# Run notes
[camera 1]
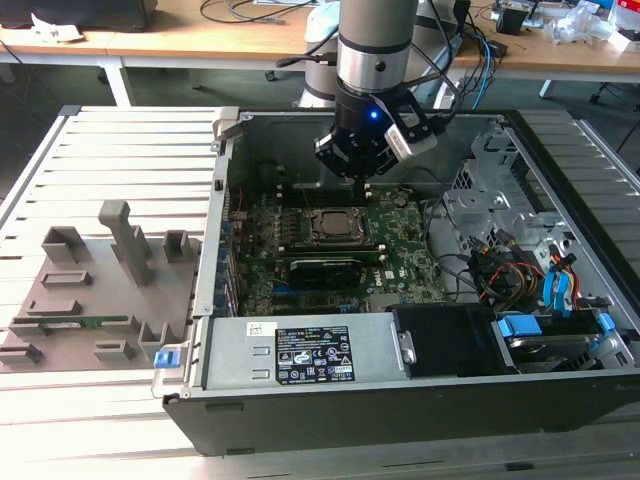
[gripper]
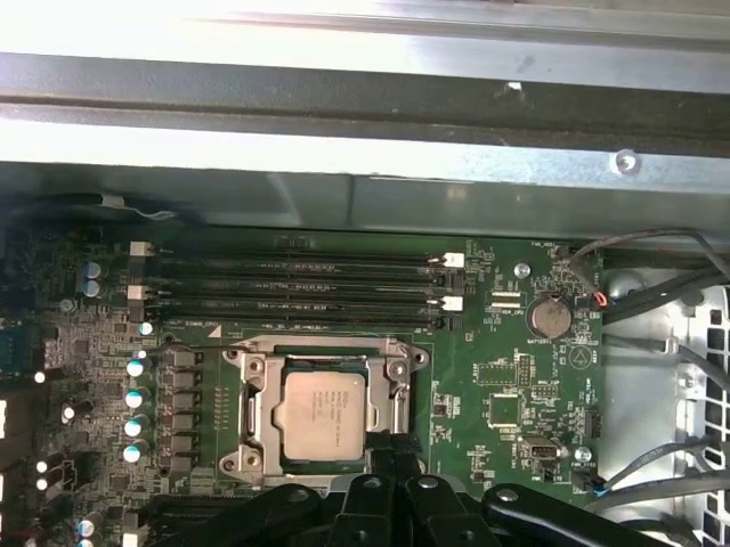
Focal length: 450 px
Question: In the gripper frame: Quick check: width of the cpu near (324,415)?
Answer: about 4.5 centimetres

